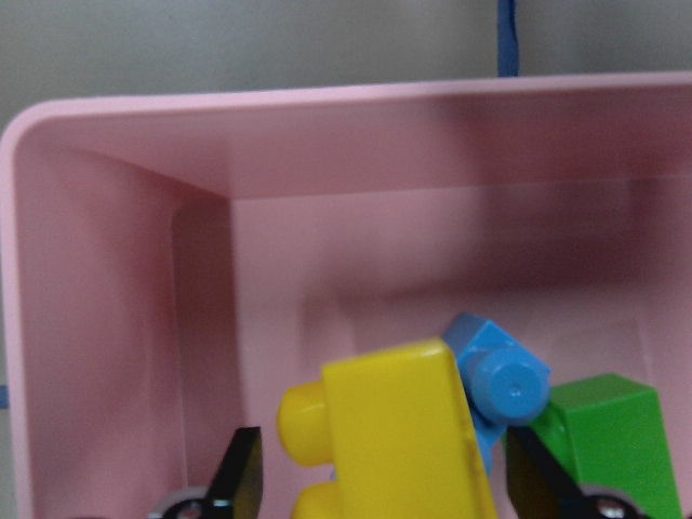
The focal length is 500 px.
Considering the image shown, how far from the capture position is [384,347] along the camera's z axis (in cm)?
22.8

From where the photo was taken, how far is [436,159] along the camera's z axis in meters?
0.182

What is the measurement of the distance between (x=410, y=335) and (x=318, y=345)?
0.042m

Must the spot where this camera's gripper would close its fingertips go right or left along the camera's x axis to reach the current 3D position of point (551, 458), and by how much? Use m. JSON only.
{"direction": "right", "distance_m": 0.039}

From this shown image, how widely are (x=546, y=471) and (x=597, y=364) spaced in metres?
0.132

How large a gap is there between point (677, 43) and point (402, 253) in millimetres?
166

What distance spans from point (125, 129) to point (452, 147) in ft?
0.327

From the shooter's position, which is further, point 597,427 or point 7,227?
point 597,427

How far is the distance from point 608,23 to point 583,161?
0.087 m

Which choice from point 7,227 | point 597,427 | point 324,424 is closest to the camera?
point 7,227

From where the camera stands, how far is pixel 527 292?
232mm

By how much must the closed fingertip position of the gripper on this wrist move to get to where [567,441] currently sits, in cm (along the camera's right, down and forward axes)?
(7.4, 1.4, 3.9)

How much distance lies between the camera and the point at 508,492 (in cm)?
13.5

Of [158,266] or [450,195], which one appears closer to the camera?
[158,266]

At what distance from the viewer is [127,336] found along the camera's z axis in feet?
0.580

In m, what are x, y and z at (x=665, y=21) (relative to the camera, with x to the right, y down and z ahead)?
(0.151, -0.115, 0.238)

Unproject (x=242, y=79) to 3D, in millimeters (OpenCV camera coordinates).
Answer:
(-48, -83, 228)

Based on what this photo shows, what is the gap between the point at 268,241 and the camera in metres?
0.226

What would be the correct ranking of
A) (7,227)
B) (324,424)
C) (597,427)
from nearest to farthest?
(7,227)
(324,424)
(597,427)

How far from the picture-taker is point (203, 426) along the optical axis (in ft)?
0.732

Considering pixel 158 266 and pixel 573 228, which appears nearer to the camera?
pixel 158 266

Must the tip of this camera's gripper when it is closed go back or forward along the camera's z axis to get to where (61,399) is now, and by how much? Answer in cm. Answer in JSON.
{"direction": "back", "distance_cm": 2.4}

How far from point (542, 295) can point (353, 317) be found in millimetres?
88

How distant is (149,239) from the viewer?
0.654 feet

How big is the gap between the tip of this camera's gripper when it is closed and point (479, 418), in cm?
3.8

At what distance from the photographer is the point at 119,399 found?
16.9 centimetres

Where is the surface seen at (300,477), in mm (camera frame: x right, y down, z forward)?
(-22, 97, 225)
